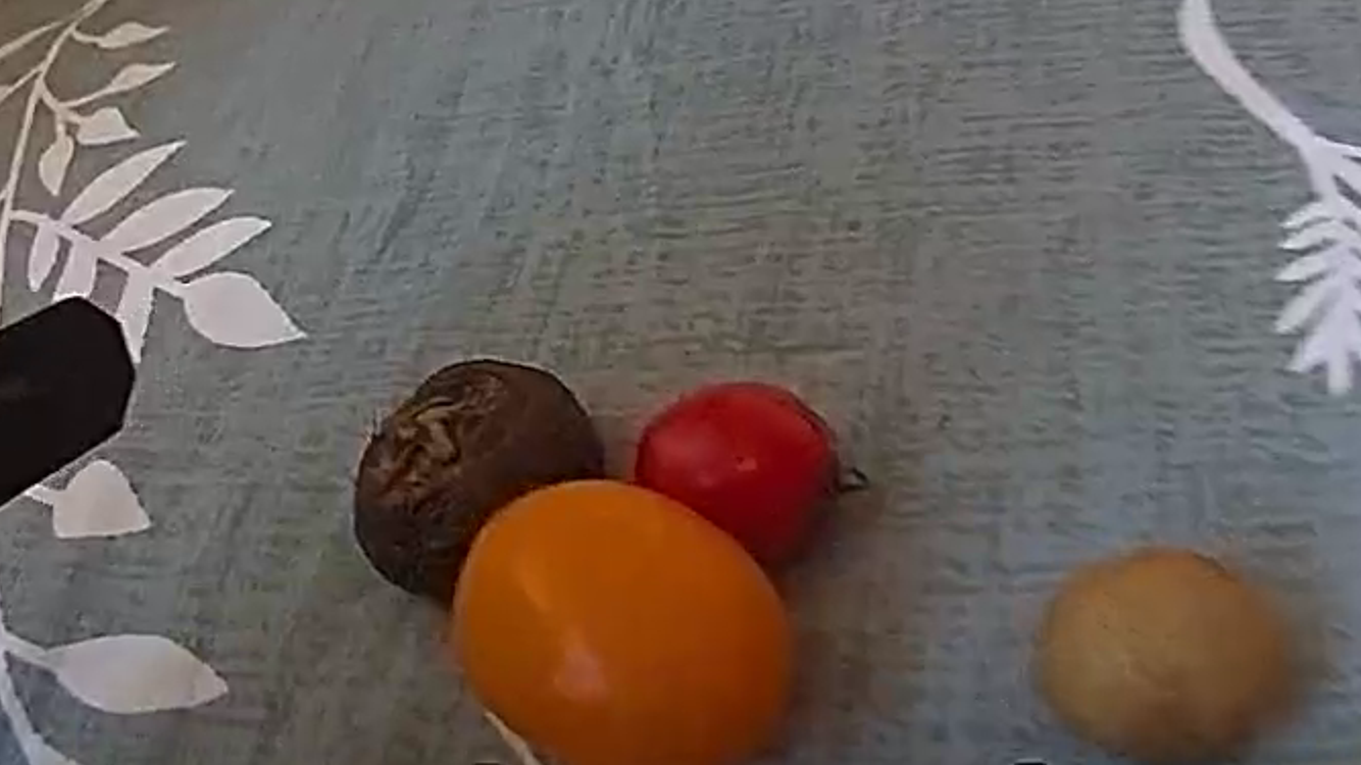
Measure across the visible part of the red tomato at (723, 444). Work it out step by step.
True size ~ 2.6 cm
Edges: (667, 408), (825, 509)
Size in the image = sqrt((825 - 667)**2 + (509 - 408)**2) = 188 px
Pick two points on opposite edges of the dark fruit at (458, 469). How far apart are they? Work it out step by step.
True size ~ 3.9 cm
Edges: (361, 550), (563, 384)
Size in the image = sqrt((563 - 361)**2 + (550 - 384)**2) = 261 px
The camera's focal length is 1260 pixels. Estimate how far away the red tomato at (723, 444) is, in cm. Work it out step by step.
Depth = focal length * true size / size in the image = 1260 * 2.6 / 188 = 17.4 cm
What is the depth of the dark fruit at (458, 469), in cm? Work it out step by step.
Depth = focal length * true size / size in the image = 1260 * 3.9 / 261 = 18.8 cm
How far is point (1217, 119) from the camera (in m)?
0.214
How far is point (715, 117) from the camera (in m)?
0.248
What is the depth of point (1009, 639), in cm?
16.3
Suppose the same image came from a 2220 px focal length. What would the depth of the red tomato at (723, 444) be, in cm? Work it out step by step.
Depth = focal length * true size / size in the image = 2220 * 2.6 / 188 = 30.7 cm
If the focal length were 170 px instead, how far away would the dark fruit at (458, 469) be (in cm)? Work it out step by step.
Depth = focal length * true size / size in the image = 170 * 3.9 / 261 = 2.5 cm
